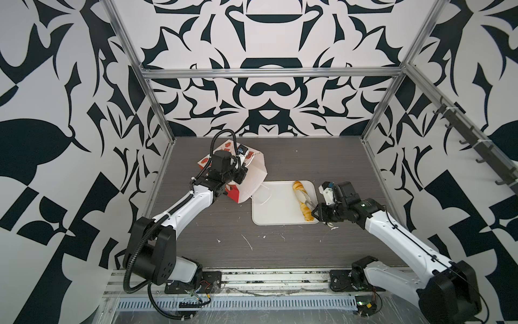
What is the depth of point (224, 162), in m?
0.669
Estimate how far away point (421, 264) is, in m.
0.436
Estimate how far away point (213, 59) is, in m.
0.923
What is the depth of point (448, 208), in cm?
71.6
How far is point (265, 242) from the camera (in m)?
0.853
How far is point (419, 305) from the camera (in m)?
0.448
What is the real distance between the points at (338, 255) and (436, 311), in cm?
41.1
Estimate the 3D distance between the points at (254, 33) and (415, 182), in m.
0.928
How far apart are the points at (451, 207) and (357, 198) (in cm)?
36.5
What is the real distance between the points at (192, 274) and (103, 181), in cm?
49.4
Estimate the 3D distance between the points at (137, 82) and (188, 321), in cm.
99.8
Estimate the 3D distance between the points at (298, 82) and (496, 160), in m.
0.753
